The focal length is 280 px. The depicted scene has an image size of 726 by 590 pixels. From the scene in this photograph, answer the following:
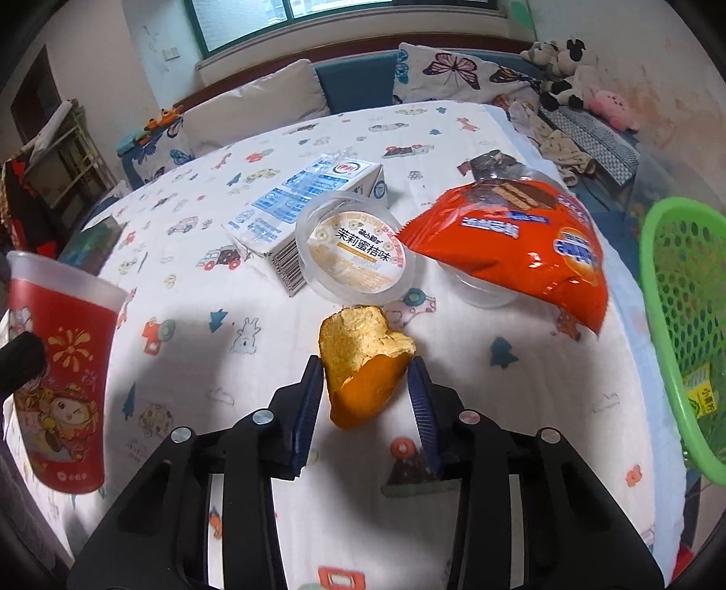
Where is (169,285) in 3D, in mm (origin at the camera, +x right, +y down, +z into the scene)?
(-175, -7, 206)

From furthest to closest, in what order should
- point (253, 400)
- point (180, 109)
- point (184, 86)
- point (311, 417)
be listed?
point (184, 86) > point (180, 109) > point (253, 400) > point (311, 417)

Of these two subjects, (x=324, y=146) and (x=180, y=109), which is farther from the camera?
(x=180, y=109)

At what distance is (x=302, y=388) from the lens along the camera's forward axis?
9.3 cm

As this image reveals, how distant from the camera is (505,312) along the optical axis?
139mm

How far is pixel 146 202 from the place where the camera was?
1.209 feet

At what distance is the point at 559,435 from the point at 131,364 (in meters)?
0.265

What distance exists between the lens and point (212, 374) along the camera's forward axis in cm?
14.6

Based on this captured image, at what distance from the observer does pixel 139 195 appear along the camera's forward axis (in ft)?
1.375

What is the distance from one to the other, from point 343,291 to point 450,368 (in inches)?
2.53

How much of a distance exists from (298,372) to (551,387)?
13.0 centimetres

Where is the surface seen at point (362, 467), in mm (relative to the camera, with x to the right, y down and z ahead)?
(-1, 77, 106)

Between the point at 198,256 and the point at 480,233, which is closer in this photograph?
the point at 480,233

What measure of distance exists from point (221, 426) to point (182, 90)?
1.928m

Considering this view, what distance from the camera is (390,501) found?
3.73 inches

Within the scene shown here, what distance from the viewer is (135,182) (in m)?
1.060

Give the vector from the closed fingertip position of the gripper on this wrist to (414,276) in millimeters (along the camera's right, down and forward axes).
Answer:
(28, -47, 36)

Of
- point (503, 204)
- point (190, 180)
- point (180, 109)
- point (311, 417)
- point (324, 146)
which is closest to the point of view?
point (311, 417)

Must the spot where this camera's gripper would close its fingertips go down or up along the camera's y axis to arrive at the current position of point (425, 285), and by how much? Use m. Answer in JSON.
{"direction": "up", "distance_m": 0.041}

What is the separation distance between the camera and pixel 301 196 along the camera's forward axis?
0.167 meters

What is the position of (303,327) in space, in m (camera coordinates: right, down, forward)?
(-0.035, 0.020, 0.157)

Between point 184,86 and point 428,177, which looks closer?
point 428,177

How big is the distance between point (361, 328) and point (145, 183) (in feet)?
5.086

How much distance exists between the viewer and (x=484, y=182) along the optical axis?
124mm

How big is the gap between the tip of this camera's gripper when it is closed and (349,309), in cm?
3.0

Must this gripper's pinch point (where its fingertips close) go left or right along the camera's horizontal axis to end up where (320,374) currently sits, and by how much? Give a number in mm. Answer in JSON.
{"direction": "left", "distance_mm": 19}
